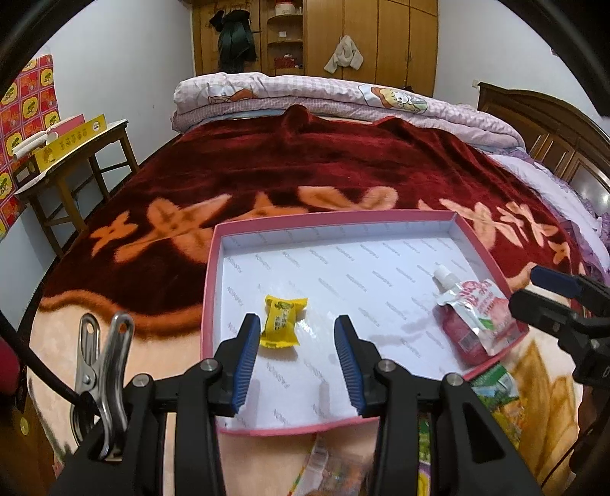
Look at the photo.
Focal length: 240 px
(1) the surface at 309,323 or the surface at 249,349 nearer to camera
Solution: The surface at 249,349.
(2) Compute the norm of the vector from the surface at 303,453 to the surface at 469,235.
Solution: ~274 millimeters.
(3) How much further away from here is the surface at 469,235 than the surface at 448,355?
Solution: ~65 millimeters.
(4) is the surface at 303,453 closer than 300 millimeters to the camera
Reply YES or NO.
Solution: YES.
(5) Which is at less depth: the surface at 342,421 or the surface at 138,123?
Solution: The surface at 342,421.
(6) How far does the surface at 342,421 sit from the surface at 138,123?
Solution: ~2267 millimeters.
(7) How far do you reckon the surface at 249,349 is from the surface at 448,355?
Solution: ~165 millimeters.
